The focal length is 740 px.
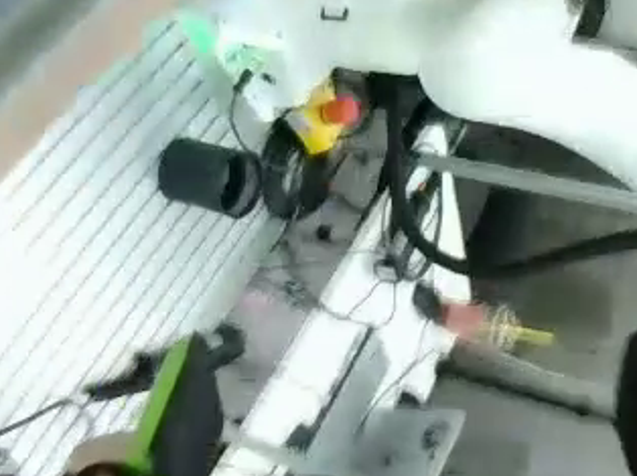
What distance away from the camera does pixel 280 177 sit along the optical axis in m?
1.048

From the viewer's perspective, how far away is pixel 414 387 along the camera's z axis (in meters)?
1.464

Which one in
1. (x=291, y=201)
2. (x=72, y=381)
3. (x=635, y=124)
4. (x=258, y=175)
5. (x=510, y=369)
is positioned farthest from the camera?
(x=510, y=369)

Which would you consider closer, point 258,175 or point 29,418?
point 29,418

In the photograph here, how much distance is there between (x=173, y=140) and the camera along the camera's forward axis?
34.55 inches

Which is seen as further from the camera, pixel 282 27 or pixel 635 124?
pixel 282 27

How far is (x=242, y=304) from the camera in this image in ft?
3.531

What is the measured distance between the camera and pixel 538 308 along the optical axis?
3097mm

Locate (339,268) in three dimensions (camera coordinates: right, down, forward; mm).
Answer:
(32, 46, 1113)

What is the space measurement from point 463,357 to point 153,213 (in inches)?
38.64

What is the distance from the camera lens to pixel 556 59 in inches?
27.19

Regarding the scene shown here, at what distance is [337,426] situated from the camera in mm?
1165

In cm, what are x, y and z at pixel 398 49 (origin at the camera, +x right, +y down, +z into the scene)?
(8.6, -20.4, 77.7)

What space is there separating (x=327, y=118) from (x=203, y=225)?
0.229m

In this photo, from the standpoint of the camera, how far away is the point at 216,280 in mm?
1011

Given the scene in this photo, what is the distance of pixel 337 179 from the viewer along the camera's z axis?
1.213 m

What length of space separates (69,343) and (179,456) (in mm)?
740

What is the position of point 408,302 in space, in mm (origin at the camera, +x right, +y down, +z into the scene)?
(165, 121, 1346)

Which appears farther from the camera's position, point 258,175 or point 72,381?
point 258,175

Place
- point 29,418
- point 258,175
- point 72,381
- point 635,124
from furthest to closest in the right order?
point 258,175 → point 72,381 → point 29,418 → point 635,124

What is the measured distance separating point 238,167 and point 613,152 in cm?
43.1

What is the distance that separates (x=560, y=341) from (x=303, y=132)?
2.298m

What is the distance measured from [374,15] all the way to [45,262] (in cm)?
44.6
